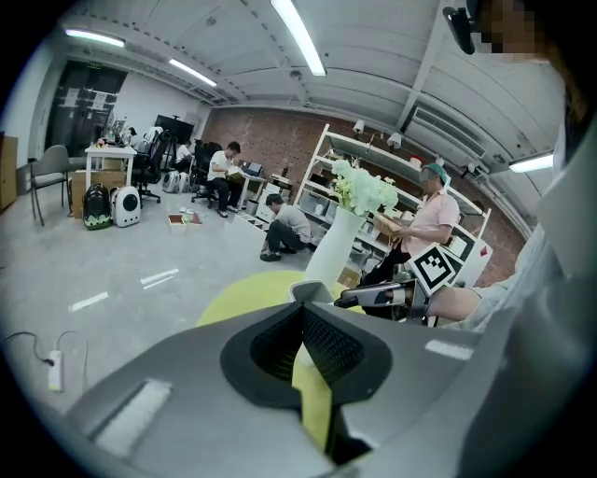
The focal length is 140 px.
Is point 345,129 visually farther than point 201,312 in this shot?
Yes

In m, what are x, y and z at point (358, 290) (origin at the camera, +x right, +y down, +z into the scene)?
(0.099, 0.090, 0.220)

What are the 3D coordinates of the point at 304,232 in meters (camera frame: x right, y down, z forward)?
(0.052, -0.057, 1.578)

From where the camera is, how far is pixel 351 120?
7.080 feet

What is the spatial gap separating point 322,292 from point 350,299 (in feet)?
0.236

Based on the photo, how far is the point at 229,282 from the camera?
1078 mm

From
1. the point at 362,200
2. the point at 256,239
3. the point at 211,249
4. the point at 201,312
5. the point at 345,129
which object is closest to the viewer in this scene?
the point at 362,200

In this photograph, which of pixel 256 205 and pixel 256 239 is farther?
pixel 256 205

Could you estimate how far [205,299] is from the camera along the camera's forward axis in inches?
32.94

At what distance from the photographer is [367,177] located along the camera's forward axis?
9.41 inches

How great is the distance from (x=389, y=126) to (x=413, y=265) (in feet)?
9.754

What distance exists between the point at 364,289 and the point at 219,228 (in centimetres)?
199.2

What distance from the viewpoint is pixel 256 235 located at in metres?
1.575

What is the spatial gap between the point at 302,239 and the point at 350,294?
1363mm

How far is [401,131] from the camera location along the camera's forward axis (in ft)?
5.990

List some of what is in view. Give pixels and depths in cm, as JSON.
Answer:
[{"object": "holder", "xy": [312, 291], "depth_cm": 27.6}]

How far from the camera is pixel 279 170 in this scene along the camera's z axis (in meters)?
2.859

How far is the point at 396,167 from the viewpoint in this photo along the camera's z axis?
1.817m
